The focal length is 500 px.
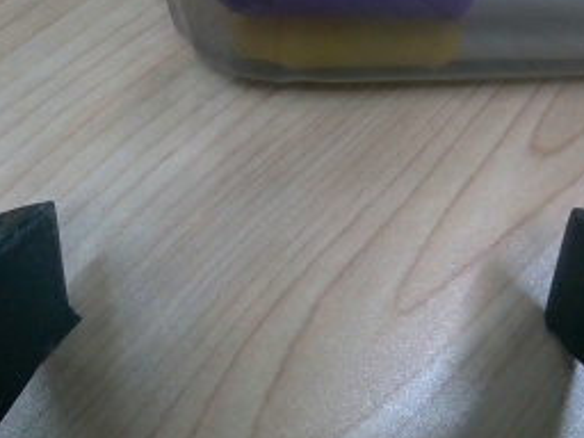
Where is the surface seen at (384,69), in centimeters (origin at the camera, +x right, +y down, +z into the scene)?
(2.1, -3.4, 11.3)

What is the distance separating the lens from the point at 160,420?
8.9cm

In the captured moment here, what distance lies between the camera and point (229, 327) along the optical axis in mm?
97

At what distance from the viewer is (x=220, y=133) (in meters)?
0.11

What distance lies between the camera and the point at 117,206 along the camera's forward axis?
0.10m

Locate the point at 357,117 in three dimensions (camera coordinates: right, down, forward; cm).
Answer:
(1.5, -2.4, 11.8)

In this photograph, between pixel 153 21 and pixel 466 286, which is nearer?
pixel 466 286

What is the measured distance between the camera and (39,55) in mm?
118

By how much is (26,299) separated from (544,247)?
100 millimetres

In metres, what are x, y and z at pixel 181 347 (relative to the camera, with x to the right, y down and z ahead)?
(-0.021, 0.025, 0.094)

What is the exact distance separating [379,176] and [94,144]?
0.213 ft

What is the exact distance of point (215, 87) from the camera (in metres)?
0.12

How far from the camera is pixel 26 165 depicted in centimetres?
10.6

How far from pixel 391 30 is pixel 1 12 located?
9.9cm

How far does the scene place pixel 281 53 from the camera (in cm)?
10.7

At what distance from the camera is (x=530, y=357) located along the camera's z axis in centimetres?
9.8

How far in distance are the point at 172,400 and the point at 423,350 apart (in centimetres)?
4.8

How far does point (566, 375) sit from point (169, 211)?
0.09 metres

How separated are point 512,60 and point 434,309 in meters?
0.06
